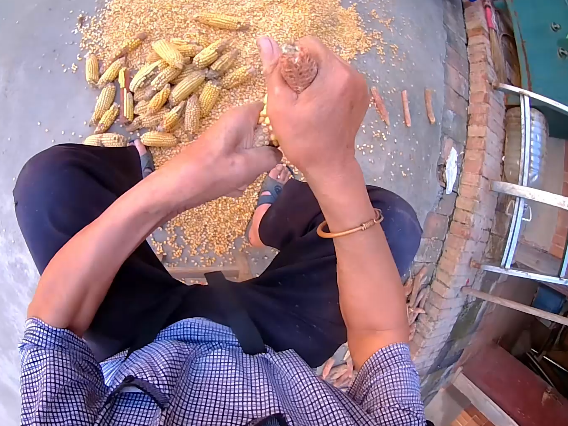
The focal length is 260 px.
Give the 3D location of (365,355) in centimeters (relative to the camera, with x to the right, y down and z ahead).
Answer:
(10.7, 18.2, 28.3)

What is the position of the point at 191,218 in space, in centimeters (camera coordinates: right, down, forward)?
(-26.0, 1.3, 69.6)

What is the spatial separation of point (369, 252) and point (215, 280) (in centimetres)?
26.9

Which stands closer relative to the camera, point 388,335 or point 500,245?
point 388,335

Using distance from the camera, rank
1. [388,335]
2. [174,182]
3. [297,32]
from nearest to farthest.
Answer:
[174,182] → [388,335] → [297,32]

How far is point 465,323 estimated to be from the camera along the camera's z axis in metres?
1.100

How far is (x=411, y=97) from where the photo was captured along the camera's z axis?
80.2 centimetres

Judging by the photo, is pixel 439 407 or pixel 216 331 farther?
pixel 439 407

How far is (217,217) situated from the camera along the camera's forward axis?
0.718 meters

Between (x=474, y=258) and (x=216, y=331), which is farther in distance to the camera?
(x=474, y=258)

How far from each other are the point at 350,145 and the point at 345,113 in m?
0.034

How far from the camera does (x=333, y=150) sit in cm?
19.8

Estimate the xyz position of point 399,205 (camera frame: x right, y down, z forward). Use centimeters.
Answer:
(15.2, -1.1, 31.5)

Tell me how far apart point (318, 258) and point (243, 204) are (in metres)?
0.423

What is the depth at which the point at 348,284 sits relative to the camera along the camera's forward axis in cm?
27.7

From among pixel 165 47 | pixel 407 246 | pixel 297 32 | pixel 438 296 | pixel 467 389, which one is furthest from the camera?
pixel 467 389

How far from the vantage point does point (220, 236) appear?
2.409 feet

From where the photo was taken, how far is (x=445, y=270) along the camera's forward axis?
3.268 feet

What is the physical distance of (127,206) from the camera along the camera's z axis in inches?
7.09

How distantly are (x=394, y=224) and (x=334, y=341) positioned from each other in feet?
0.679

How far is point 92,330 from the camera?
0.266 meters

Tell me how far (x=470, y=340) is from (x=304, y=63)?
183.3cm

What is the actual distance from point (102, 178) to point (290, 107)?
0.236 m
